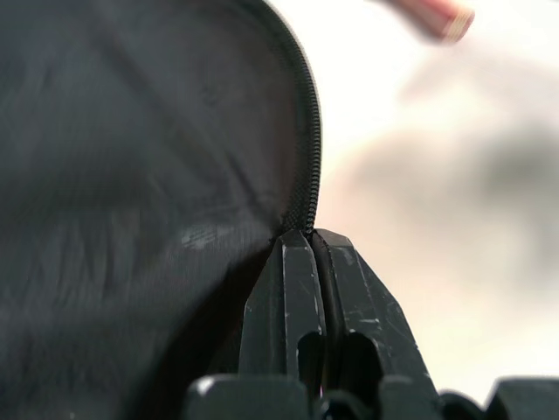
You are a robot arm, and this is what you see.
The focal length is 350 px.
(1) please estimate depth for the surface at [375, 330]
(Unit: millimeters)
Solution: 60 millimeters.
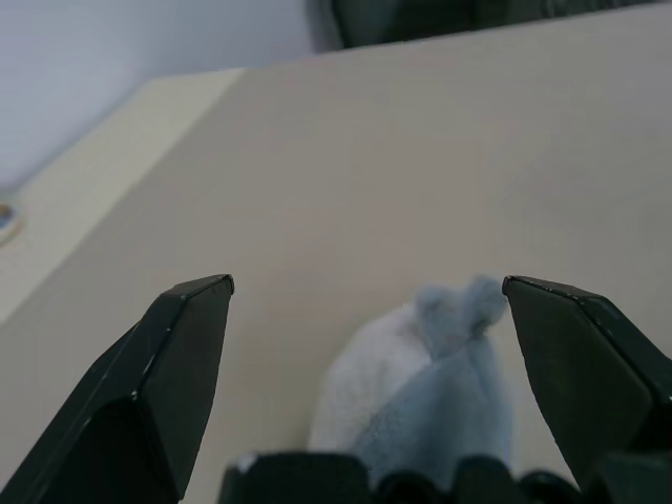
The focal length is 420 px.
(2) please estimate depth for the surface at [83, 244]
(Unit: millimeters)
Solution: 381 millimeters.
